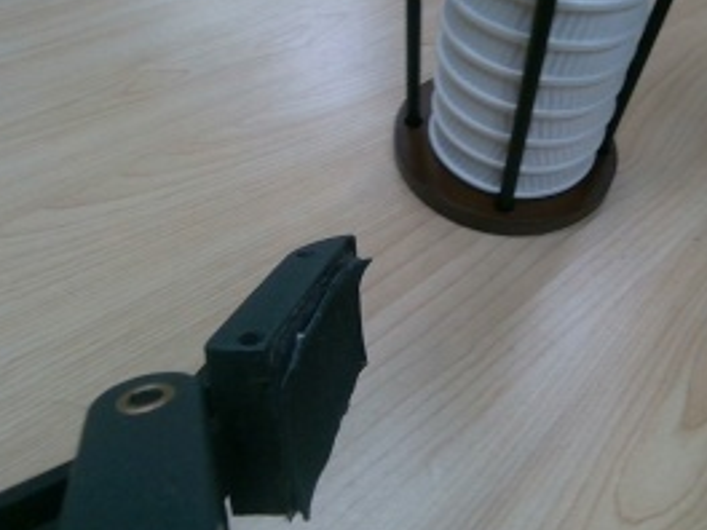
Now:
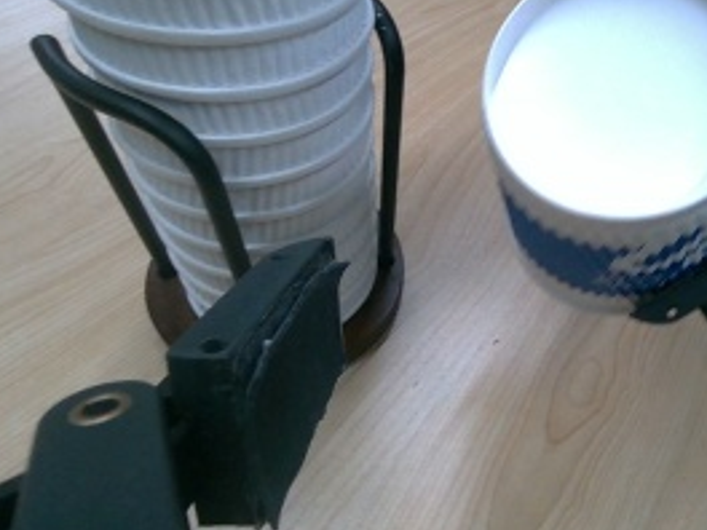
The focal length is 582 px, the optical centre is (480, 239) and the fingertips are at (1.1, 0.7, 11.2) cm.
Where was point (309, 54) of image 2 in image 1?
out of view
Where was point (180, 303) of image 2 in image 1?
[425, 151]
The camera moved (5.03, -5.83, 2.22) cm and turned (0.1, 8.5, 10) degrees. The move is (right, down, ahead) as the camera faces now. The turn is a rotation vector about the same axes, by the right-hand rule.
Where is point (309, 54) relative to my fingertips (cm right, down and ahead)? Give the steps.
In image 1: out of view, so can't triangulate
Depth by eye ≈ 14.3 cm
Right of the camera = (x - centre x) · depth / focal length = (309 - 480) · 14.3 / 582 = -4.2 cm
Down from the camera = (y - centre y) · depth / focal length = (54 - 239) · 14.3 / 582 = -4.5 cm
Offset = (right, down, depth) - fingertips = (-4.2, -4.5, 14.3) - (1.1, 0.7, 11.2) = (-5.3, -5.2, 3.1) cm
If I closed now, would that point be between the fingertips? no
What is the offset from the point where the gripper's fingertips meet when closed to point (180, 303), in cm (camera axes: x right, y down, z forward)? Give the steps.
In image 1: (425, 151)
Lens distortion: small
Without the rotation = (425, 151) rotated by (-0.1, -8.5, -10) degrees = (321, 168)
Shift in x = 321 - 180 = 141 px
Pixels from centre = 321 - 480 = -159 px
Depth = (focal length · move right - pixels from centre · move ahead) / shift = (582 · 5.03 - (-159) · 2.22) / 141 = (2927.46 - (-352.98)) / 141 = 3280.44 / 141 = 23.3 cm
Right of the camera = (x - centre x) · depth / focal length = (180 - 480) · 23.3 / 582 = -12.0 cm
Down from the camera = (y - centre y) · depth / focal length = (303 - 239) · 23.3 / 582 = 2.6 cm
Offset = (right, down, depth) - fingertips = (-12.0, 2.6, 23.3) - (1.1, 0.7, 11.2) = (-13.1, 1.9, 12.1) cm
If I closed now, would that point be between the fingertips? no
